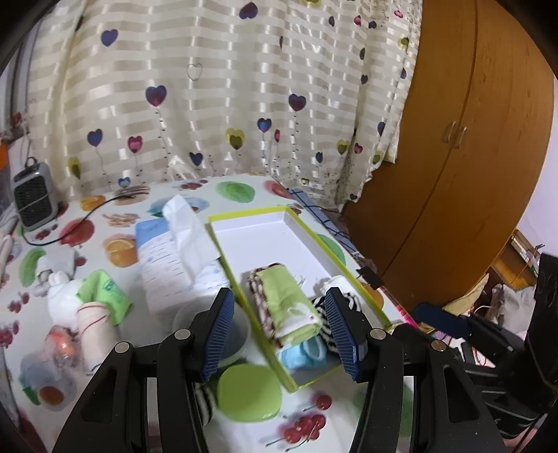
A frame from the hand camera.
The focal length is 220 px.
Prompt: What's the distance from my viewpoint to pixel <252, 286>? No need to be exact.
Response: The estimated depth of pixel <252, 286> from the camera is 24 centimetres.

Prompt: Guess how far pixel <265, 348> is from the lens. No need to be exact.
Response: Pixel <265, 348> has a depth from the camera of 21 centimetres.

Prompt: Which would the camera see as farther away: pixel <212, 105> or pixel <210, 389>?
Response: Between pixel <212, 105> and pixel <210, 389>, the object deeper in the scene is pixel <212, 105>.

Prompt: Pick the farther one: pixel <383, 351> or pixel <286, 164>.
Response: Of pixel <383, 351> and pixel <286, 164>, the one sitting further away is pixel <286, 164>.

